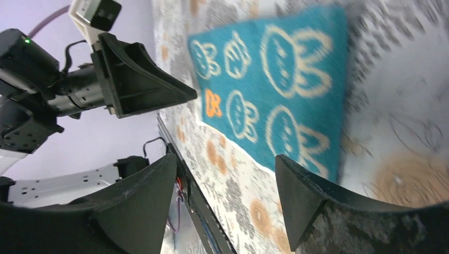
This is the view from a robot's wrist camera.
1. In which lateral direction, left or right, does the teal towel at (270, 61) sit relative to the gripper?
Right
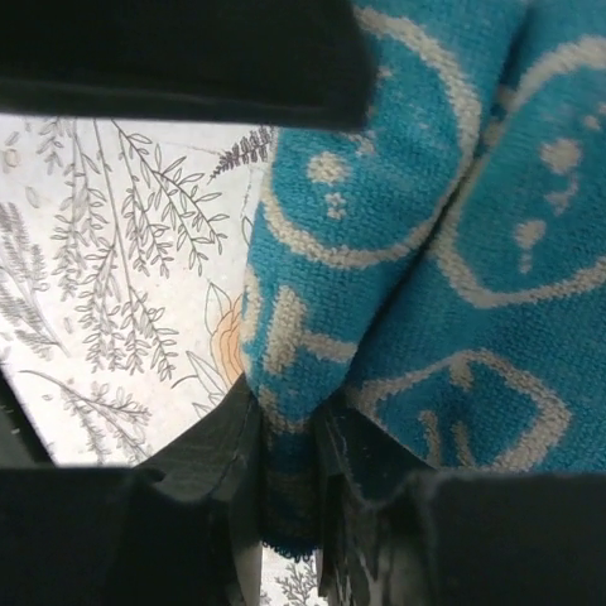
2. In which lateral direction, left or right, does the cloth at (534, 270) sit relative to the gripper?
Right
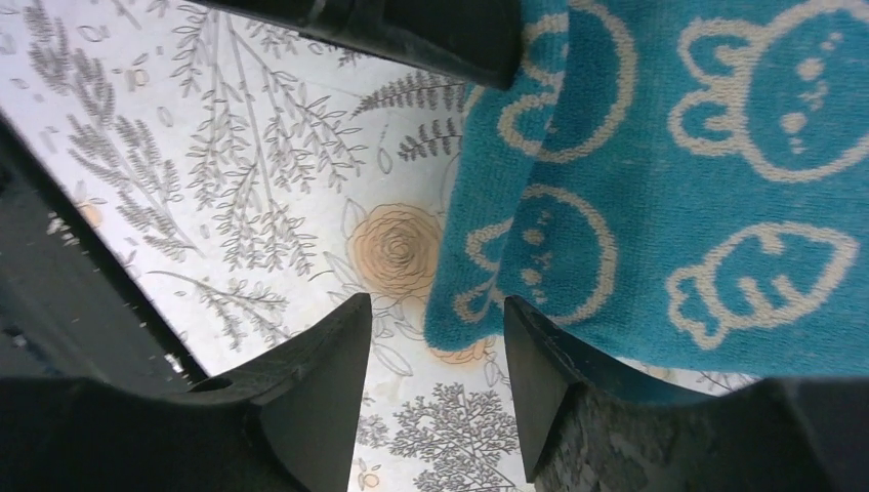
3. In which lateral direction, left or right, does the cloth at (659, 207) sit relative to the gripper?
Right
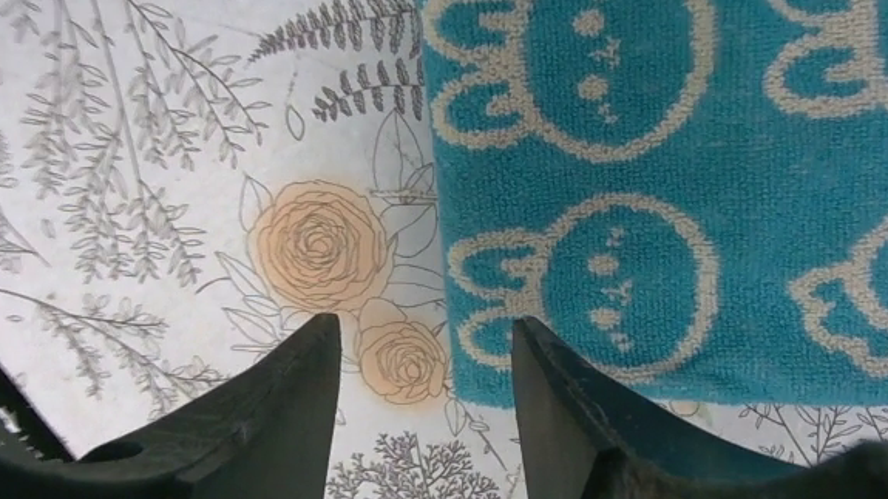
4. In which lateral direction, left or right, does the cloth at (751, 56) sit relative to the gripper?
Right
